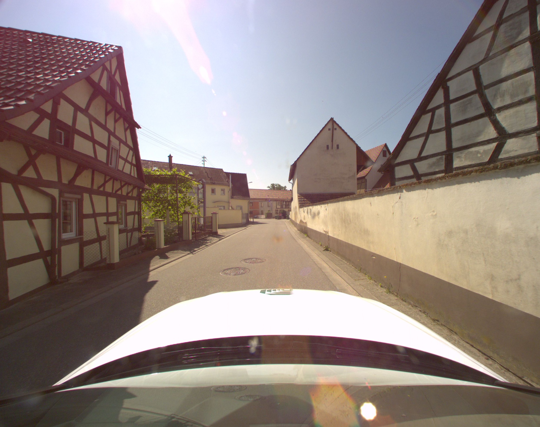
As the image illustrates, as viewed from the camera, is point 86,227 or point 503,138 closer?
point 86,227

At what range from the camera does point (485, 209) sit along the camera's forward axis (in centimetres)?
201

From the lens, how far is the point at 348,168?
17122mm

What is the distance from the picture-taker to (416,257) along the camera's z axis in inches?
118

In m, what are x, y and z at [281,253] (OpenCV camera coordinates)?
(0.28, 1.56, 7.72)

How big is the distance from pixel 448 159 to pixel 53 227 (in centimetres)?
1205

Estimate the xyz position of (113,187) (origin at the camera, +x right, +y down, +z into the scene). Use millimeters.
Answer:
(-5908, -899, 7442)

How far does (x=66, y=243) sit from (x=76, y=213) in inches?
34.9

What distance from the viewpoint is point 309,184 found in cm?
1732

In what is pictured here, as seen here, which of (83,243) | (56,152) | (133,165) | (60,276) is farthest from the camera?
(133,165)

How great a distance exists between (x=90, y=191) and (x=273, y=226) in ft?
59.0

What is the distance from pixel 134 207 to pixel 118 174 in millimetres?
2750

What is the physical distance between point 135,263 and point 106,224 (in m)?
1.58

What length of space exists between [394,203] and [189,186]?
14.6 meters

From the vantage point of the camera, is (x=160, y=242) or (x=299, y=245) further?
(x=299, y=245)

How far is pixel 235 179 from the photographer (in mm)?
34970

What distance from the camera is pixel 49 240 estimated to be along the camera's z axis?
4.47 metres

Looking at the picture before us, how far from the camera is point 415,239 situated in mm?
3020

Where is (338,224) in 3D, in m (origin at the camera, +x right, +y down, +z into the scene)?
(2.12, 0.37, 6.58)

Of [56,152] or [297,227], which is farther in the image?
[297,227]

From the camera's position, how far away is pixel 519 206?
173cm

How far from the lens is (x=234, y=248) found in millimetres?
9374

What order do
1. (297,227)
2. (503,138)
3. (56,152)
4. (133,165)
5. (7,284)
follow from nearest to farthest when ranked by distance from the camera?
(7,284)
(56,152)
(503,138)
(133,165)
(297,227)
